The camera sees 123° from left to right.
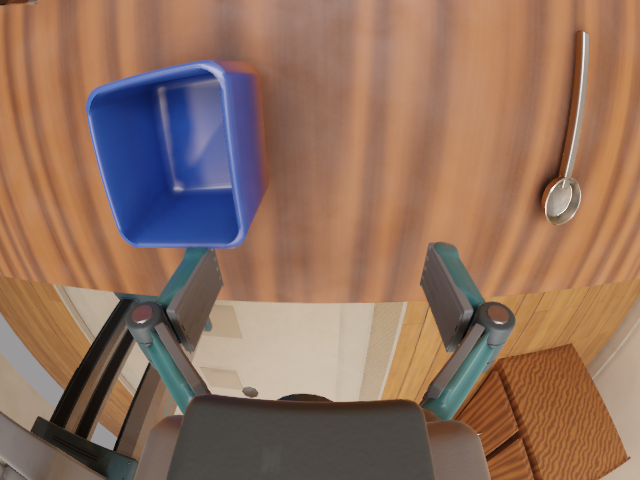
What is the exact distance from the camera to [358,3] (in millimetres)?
117

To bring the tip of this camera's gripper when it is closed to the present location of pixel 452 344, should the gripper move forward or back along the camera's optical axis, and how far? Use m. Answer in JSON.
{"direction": "back", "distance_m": 0.036}

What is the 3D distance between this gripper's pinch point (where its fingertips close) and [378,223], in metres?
0.065

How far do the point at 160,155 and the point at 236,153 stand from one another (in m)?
0.082

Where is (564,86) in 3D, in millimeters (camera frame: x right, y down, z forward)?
(156, -98, 127)

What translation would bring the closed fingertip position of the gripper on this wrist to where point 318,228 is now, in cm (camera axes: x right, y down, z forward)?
(-0.1, -1.8, 5.2)

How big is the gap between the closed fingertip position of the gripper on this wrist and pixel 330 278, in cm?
7.6

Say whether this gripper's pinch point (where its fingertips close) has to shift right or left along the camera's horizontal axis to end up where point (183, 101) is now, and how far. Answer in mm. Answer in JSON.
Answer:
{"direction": "left", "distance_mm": 76}

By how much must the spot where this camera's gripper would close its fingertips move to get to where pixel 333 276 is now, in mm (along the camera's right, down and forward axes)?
(9, 15, 73)

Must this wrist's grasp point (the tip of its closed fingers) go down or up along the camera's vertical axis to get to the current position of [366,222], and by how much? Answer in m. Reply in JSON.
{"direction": "up", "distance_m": 0.022}

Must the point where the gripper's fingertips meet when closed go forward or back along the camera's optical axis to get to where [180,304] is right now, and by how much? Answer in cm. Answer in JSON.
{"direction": "back", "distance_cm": 3.8}

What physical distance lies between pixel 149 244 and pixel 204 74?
0.091 metres

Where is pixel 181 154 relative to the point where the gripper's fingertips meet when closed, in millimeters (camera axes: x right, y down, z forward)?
(-82, -62, 23)

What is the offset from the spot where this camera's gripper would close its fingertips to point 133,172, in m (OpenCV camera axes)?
(-0.095, -0.045, -0.007)

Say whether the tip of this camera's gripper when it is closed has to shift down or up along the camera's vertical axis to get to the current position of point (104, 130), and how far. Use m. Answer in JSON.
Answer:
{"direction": "up", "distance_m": 0.059}

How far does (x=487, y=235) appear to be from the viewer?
18.8cm

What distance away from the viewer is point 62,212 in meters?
0.184

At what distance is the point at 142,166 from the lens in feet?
0.448

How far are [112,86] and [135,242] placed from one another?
7.3 cm

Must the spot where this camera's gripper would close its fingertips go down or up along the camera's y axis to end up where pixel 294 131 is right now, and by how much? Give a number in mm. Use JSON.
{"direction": "up", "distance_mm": 70}
